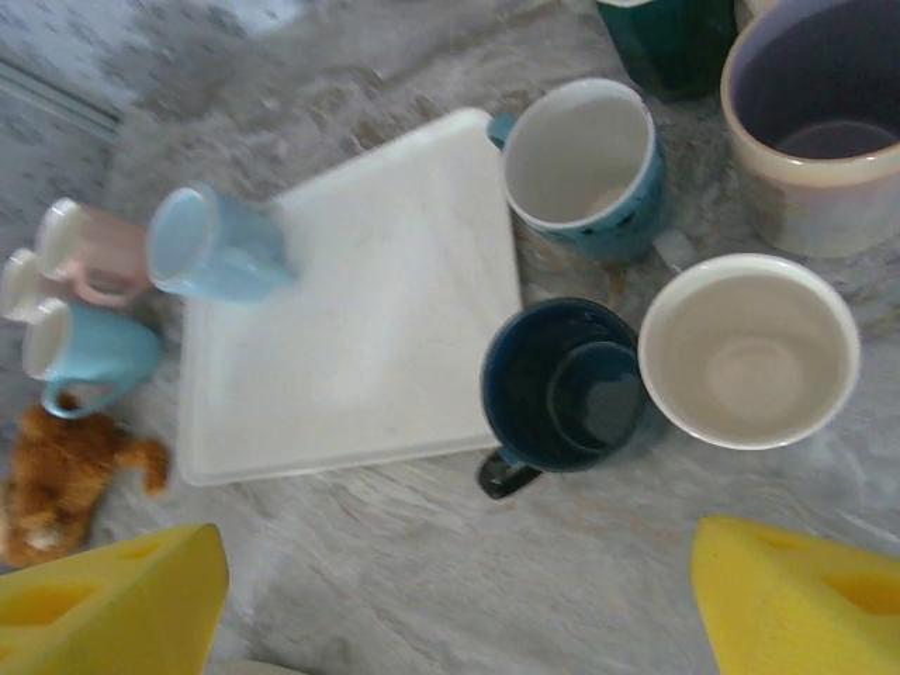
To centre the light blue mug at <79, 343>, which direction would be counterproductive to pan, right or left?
right
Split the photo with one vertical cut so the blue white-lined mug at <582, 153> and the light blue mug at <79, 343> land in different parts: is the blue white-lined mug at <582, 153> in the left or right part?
right
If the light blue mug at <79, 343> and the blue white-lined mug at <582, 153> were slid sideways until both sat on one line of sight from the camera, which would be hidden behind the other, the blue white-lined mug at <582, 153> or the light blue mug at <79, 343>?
the light blue mug
